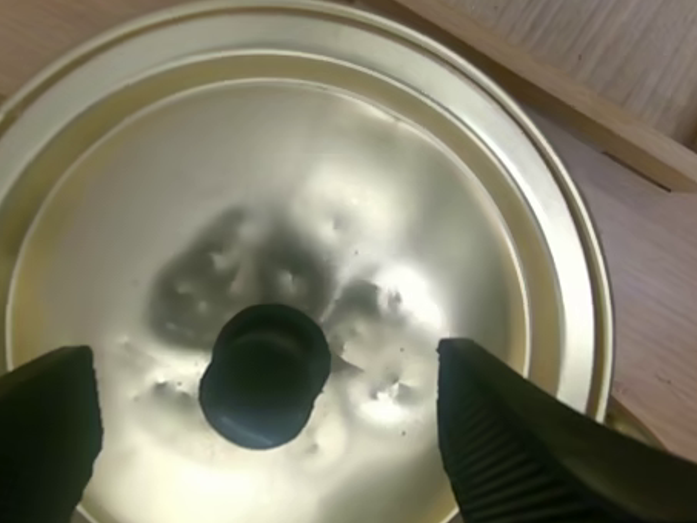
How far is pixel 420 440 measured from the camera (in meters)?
0.155

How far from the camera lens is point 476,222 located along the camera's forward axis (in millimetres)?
148

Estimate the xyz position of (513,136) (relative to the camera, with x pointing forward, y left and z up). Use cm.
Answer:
(14.3, -3.9, 3.0)

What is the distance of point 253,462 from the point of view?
0.151m

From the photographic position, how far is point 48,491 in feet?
0.330

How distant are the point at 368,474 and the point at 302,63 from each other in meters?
0.103

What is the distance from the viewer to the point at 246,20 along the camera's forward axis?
0.437ft

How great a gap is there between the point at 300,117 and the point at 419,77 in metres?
0.030

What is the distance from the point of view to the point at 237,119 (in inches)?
5.55

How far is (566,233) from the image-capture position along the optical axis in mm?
149

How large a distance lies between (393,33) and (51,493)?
0.116 metres

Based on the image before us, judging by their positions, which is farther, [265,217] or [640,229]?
[640,229]

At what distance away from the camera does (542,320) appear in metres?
0.153

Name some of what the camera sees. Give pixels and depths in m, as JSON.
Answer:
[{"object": "knob", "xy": [265, 368], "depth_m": 0.121}]

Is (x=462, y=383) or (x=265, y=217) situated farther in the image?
(x=265, y=217)

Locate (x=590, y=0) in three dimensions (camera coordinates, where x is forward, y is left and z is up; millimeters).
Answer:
(201, -83, 89)

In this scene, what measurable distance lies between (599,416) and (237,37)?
0.128 meters
